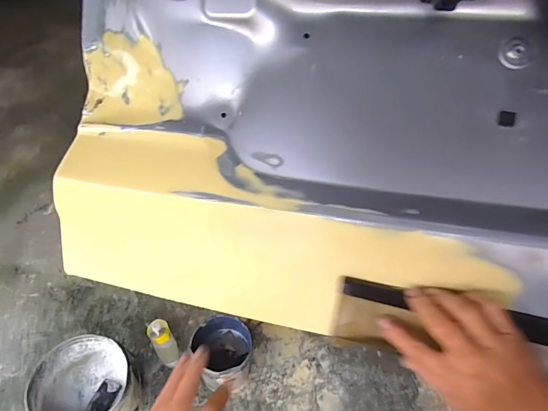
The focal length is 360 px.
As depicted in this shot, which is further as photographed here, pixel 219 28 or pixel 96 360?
pixel 96 360

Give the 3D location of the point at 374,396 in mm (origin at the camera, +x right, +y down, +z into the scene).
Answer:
(391, 743, 1413)

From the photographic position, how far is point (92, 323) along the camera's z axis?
1635 mm

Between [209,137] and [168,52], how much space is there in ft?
0.408

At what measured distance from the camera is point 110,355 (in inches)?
51.30

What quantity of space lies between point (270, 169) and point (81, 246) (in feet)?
0.974

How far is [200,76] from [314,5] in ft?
0.518

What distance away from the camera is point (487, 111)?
0.399 metres

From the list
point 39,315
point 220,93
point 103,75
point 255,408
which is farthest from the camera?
point 39,315

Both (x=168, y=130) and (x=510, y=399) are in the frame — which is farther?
(x=168, y=130)

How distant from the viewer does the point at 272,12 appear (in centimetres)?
41.8

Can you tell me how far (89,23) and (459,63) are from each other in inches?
18.05

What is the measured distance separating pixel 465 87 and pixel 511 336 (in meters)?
0.258

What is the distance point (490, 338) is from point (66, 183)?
525 mm

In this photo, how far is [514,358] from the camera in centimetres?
32.3

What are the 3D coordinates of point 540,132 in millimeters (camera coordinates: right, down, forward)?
(284, -78, 388)

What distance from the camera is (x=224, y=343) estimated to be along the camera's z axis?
142.1cm

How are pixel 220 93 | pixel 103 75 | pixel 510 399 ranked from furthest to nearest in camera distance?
1. pixel 103 75
2. pixel 220 93
3. pixel 510 399

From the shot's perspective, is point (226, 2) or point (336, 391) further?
point (336, 391)

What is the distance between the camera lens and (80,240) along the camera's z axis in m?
0.509

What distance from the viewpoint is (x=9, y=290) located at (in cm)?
172.3

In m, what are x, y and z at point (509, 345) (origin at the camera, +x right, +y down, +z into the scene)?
(0.209, 0.125, 0.324)

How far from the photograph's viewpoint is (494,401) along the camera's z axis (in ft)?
1.066
